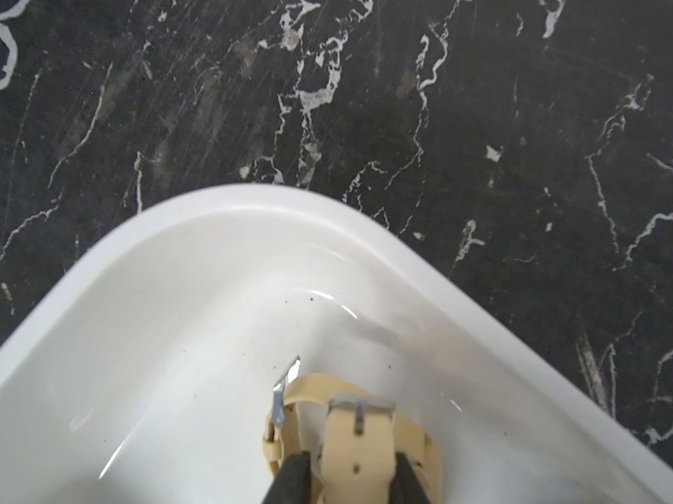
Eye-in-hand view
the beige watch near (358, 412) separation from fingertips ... 0.023 m.
